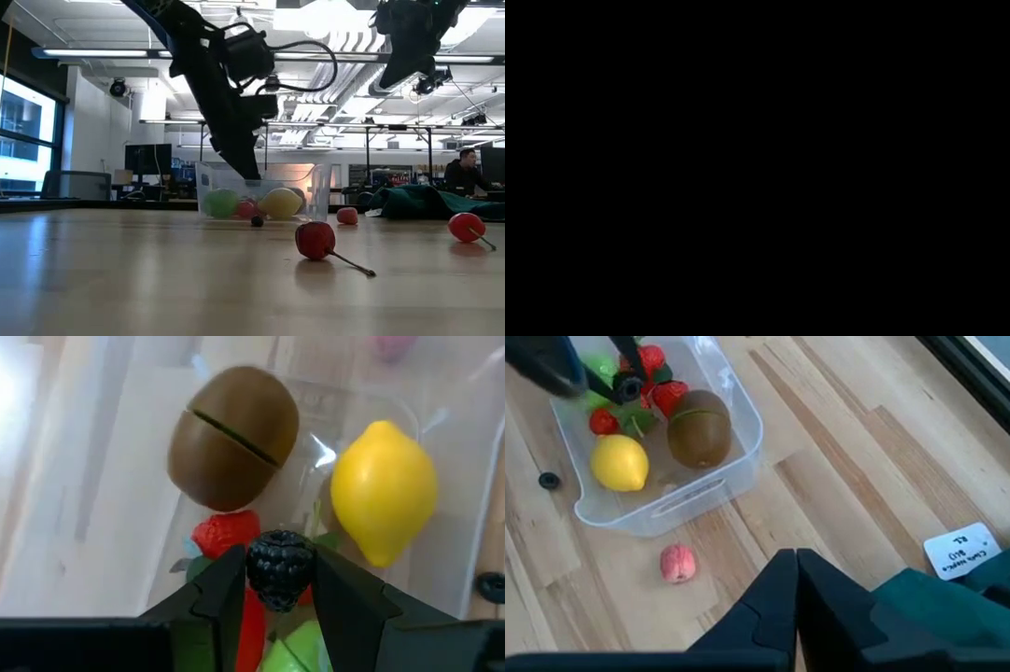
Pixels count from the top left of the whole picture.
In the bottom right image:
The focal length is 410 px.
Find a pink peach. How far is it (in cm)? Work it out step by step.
Pixel: (678, 565)
Opposite edges: (678, 544), (678, 582)
Size in the image = 582 - 544 = 38 px
Actual size ≈ 3.1 cm
Distance = focal length × actual size / size in the image = 410 × 3.1 / 38 = 33.4 cm
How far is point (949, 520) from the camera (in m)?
0.353
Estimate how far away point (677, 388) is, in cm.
37.2
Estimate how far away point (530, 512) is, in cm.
37.0
